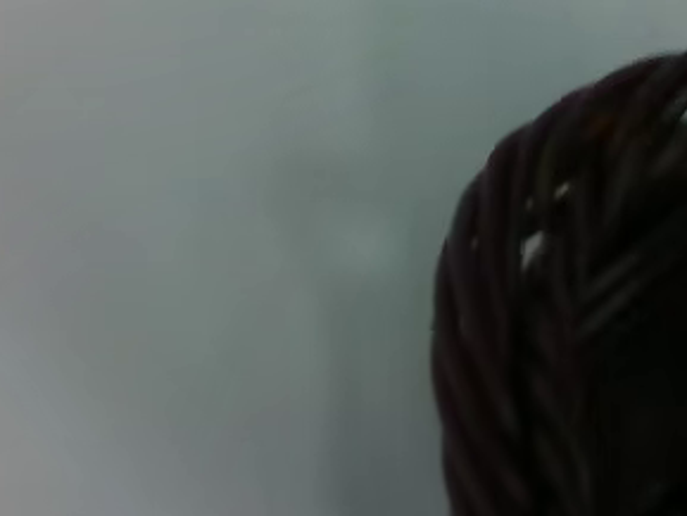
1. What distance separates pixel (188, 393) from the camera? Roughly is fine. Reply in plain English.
The depth is 28cm.
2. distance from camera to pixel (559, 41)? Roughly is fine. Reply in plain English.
31cm.
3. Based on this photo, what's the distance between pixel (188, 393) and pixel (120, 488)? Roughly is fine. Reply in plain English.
Approximately 2cm.
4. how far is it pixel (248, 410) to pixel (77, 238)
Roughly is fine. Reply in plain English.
Close to 5cm.
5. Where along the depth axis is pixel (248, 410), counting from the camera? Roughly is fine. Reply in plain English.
Pixel (248, 410) sits about 28cm away.
